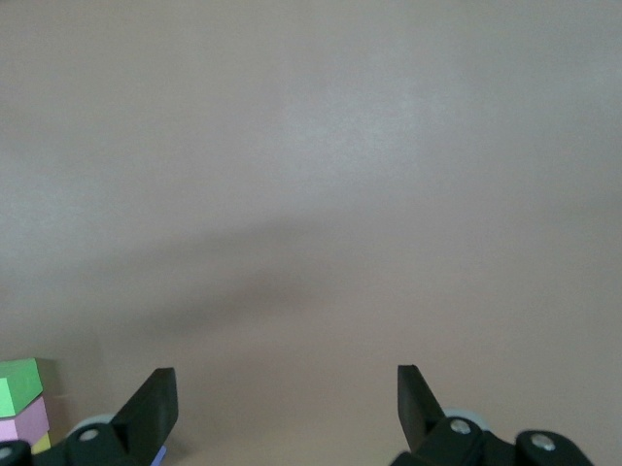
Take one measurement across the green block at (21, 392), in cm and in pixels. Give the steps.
Physical size ≈ 7.9 cm
Edge pixels: (21, 359), (21, 410)
Apparent size = 410 − 359 = 51 px
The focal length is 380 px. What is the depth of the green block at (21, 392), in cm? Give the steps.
Depth = focal length × physical size ÷ apparent size = 380 × 7.9 ÷ 51 = 58.9 cm
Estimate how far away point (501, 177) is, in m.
0.579
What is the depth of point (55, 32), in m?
0.534
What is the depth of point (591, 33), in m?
0.550
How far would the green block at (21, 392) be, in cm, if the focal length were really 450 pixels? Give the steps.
Depth = focal length × physical size ÷ apparent size = 450 × 7.9 ÷ 51 = 69.7 cm
